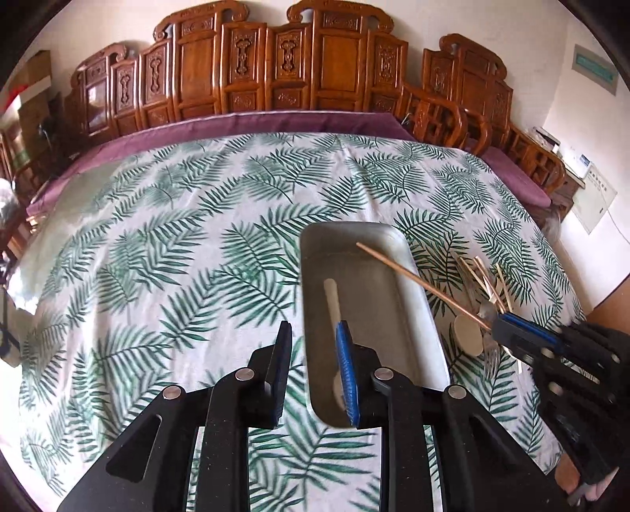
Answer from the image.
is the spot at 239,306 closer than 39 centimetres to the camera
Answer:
yep
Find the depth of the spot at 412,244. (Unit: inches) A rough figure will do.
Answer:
13 inches
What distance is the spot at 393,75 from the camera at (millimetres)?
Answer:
881 millimetres
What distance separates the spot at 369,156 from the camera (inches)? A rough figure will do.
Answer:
19 inches
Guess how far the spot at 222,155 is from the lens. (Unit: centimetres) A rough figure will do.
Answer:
46 centimetres
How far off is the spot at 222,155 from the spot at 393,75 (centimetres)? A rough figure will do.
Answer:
103 centimetres
